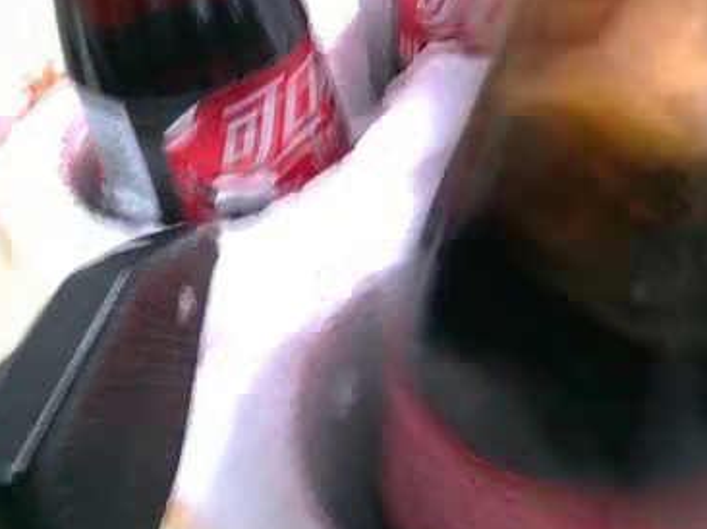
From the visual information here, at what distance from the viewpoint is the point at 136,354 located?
0.240 ft

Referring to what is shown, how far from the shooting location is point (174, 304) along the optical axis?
84mm

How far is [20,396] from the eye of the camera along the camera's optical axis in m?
0.063

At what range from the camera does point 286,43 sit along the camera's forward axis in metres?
0.149

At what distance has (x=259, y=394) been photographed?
10.5 cm

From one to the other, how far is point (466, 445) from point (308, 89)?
3.74 inches

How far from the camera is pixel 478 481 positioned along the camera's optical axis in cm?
8.3

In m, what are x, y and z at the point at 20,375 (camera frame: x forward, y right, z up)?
(0.065, -0.028, -0.009)

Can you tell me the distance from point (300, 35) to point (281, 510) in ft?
0.311

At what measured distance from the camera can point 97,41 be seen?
0.140 m

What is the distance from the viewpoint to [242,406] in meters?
0.104

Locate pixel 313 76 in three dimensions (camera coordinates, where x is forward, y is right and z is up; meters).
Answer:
(0.157, -0.008, 0.039)

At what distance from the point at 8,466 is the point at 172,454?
0.084 ft

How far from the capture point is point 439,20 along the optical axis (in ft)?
0.567

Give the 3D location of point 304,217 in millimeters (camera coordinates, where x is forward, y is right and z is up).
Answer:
(137, -9, 9)

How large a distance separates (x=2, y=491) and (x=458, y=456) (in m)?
0.044
